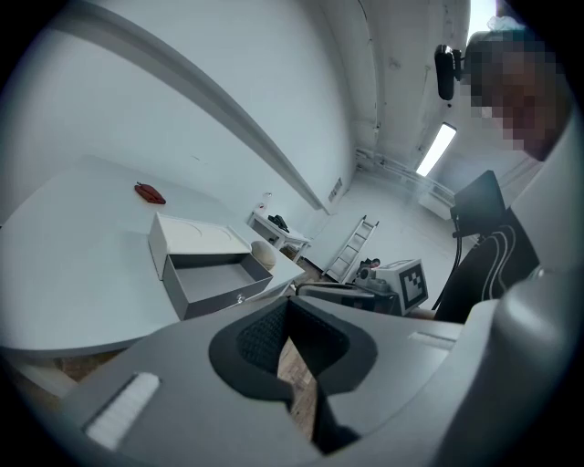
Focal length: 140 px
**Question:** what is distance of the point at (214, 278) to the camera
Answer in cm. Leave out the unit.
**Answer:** 29.7

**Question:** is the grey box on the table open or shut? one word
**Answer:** Open

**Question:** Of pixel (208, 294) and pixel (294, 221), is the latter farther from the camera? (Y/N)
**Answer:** Y

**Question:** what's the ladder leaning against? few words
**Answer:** the white wall at the back

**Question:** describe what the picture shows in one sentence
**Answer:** A fisheye view past a grey gripper shows a white table with a box and a small reddish-brown item on it, a person with a blurred face on the right, and a ladder against the far wall of a white room.

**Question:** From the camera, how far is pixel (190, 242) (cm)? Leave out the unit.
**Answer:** 25.7

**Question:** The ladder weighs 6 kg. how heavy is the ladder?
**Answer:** The ladder weighs 6 kg.

